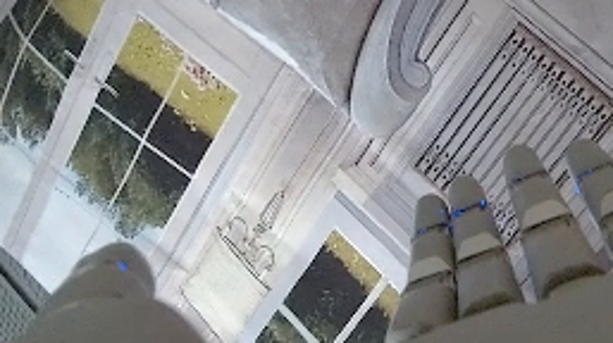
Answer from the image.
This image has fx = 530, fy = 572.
**Give me the range from the camera to the spot at pixel (571, 3).
A) 25.1 cm
B) 12.5 cm
C) 50.3 cm**
C) 50.3 cm

**Along the viewing direction, how far away is the spot at pixel (344, 72)?
A) 128.9 cm
B) 62.4 cm
C) 30.2 cm**
B) 62.4 cm

**Report the depth value at the spot at pixel (270, 251).
A) 192.4 cm
B) 70.5 cm
C) 116.5 cm**
B) 70.5 cm

**Tell me how far into the scene the spot at pixel (211, 320) sits, measured from the camera.
A) 76.3 cm
B) 46.9 cm**
A) 76.3 cm

**What depth does the camera see the spot at pixel (304, 120) at?
A) 30.5 cm
B) 66.1 cm**
B) 66.1 cm

